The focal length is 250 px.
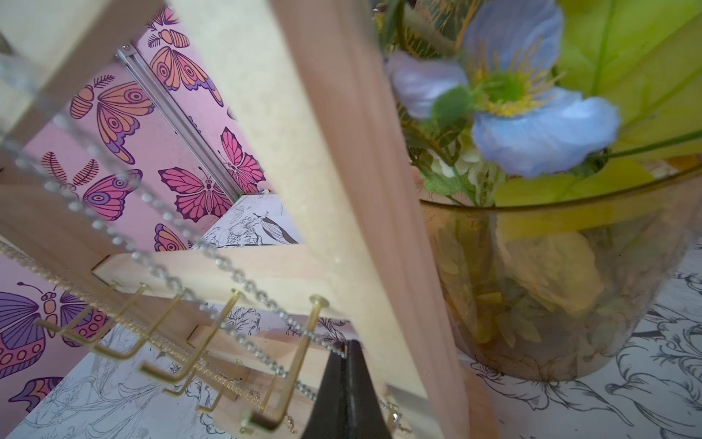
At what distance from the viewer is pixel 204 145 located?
2.079 ft

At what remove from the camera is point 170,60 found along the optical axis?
50.2cm

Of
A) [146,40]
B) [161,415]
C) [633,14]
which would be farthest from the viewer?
[146,40]

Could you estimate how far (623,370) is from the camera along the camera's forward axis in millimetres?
163

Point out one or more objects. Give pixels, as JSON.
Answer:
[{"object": "beaded chain", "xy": [241, 281]}]

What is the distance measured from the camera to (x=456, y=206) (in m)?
0.096

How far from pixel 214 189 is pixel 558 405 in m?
0.749

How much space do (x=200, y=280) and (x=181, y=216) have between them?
24.49 inches

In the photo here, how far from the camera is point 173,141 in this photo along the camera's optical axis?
605 millimetres

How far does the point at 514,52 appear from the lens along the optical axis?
0.233 feet

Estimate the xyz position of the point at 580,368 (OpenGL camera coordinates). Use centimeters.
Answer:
(15.5, -9.4, -16.3)

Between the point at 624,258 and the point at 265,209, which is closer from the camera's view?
the point at 624,258

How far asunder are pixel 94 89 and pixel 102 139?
0.303 feet

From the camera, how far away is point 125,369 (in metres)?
0.362

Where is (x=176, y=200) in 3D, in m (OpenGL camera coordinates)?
(-0.417, 0.034, -0.611)

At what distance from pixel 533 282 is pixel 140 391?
446 mm

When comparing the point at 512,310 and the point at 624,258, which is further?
the point at 512,310

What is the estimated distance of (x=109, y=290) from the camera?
16.3 centimetres
